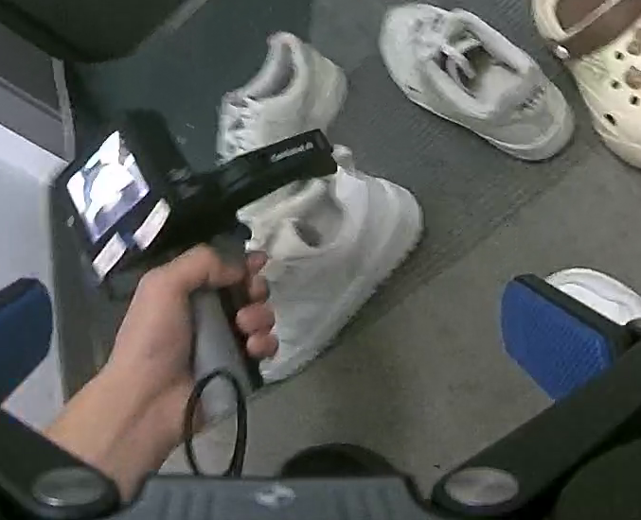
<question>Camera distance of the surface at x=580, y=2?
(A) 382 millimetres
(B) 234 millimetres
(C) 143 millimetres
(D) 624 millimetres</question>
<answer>D</answer>
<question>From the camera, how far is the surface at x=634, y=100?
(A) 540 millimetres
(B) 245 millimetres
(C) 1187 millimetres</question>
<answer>A</answer>
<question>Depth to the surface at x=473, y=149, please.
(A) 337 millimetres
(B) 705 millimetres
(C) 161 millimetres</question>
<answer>B</answer>
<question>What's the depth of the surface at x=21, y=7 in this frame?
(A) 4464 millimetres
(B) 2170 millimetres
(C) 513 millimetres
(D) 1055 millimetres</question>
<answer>D</answer>
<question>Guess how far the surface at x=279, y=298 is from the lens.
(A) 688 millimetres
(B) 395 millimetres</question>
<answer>A</answer>
